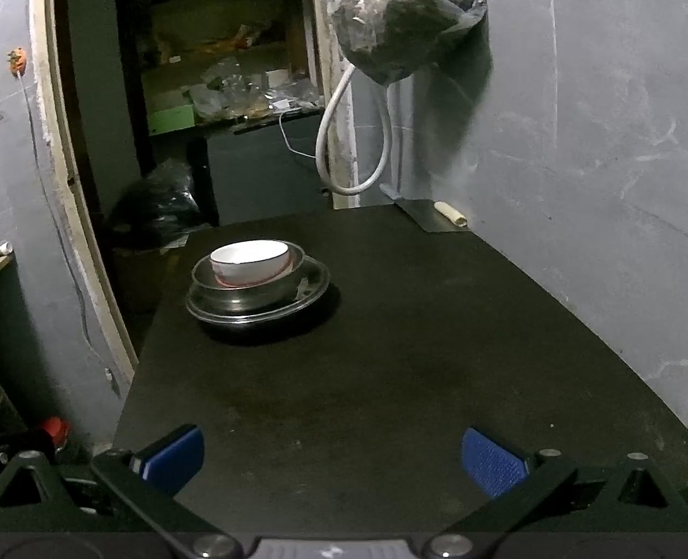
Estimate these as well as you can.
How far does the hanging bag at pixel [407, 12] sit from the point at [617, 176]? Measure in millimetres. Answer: 358
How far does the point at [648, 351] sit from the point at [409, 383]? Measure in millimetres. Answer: 243
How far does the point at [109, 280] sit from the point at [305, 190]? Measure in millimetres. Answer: 730
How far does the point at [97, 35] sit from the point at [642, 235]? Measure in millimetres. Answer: 2315
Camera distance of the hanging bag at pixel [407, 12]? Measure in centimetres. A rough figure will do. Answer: 48
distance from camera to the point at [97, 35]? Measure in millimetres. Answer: 1516
